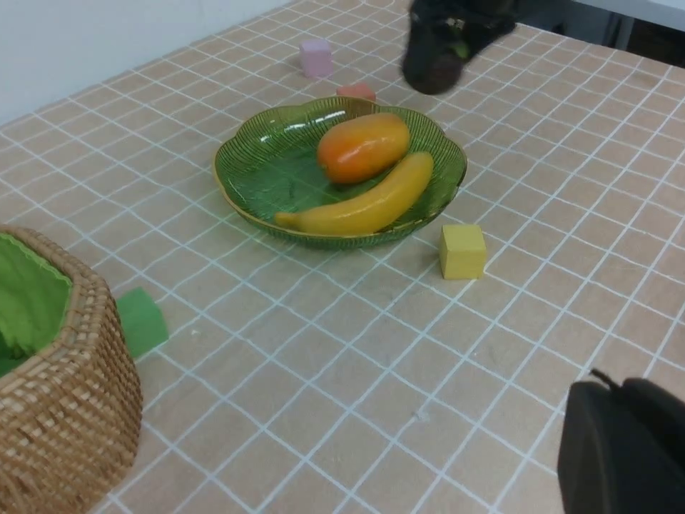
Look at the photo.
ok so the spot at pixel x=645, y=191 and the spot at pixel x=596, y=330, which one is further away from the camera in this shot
I'd go with the spot at pixel x=645, y=191.

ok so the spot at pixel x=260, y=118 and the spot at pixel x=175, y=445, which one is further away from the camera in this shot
I'd go with the spot at pixel x=260, y=118.

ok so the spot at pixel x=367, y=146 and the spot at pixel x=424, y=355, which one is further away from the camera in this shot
I'd go with the spot at pixel x=367, y=146.

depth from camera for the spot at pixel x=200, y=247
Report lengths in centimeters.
It's about 60.4 cm away.

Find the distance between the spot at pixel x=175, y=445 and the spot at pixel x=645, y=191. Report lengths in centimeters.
52.1 cm or so.

